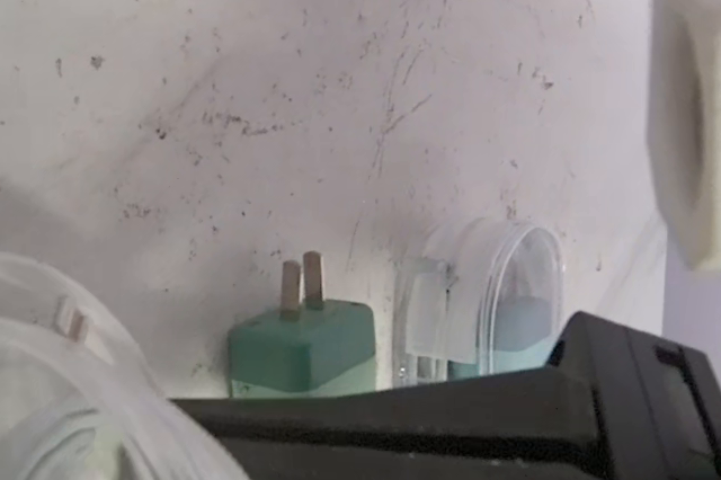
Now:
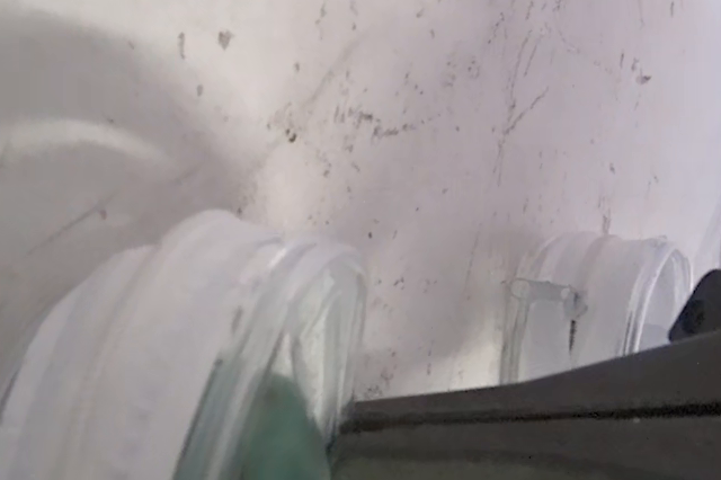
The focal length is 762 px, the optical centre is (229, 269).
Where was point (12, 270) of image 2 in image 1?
out of view
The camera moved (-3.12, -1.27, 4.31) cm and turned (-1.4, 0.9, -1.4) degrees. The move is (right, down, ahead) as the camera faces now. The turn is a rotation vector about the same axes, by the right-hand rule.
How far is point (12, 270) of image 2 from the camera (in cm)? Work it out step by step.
In image 1: out of view, so can't triangulate
Depth by eye ≈ 10.2 cm
